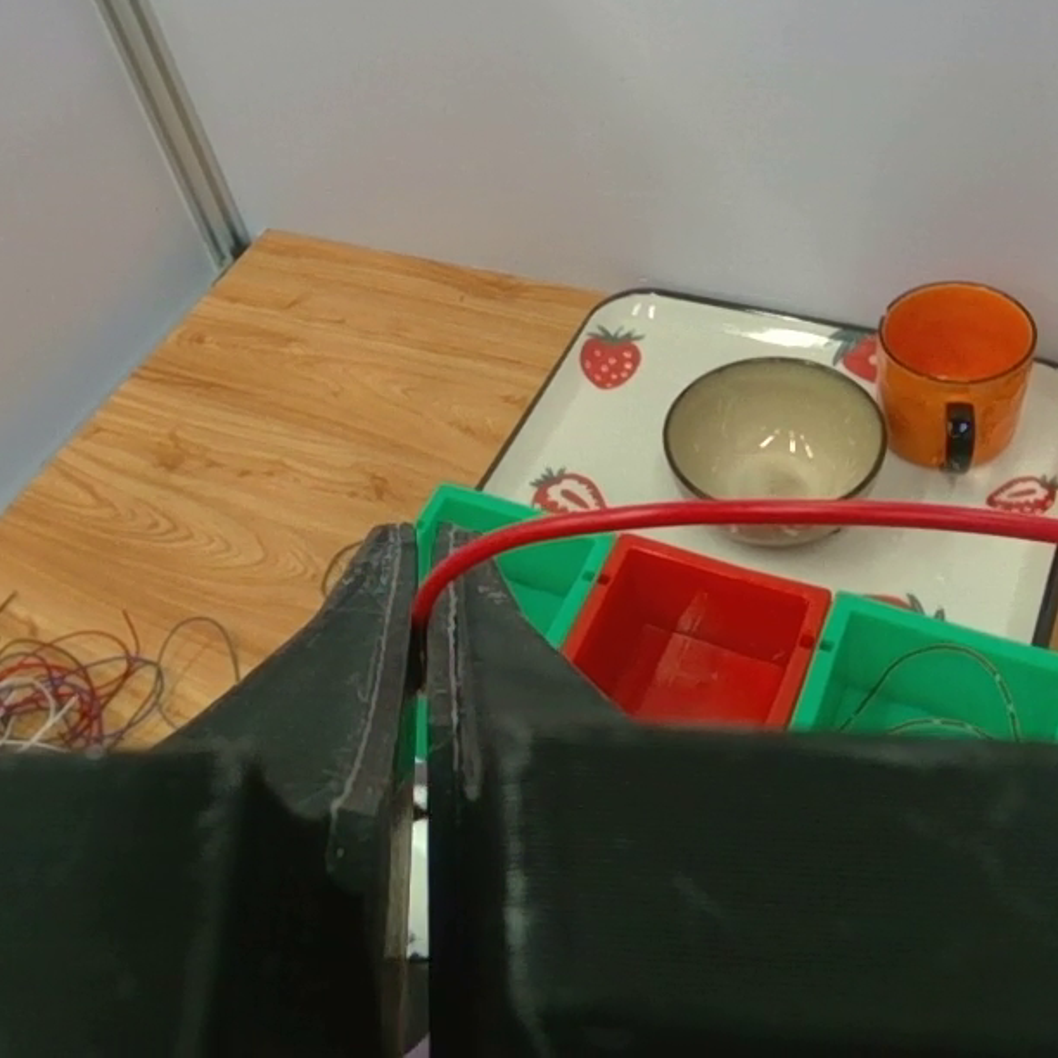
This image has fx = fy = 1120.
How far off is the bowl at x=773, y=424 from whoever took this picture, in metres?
About 0.721 m
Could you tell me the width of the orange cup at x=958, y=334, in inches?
About 3.2 in
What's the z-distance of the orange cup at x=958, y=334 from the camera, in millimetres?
About 684 mm
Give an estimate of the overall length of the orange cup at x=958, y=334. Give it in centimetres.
About 11.5 cm
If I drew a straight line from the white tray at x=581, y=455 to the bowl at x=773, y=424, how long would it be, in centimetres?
About 13.4 cm
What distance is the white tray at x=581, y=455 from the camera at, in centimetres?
About 78.6 cm
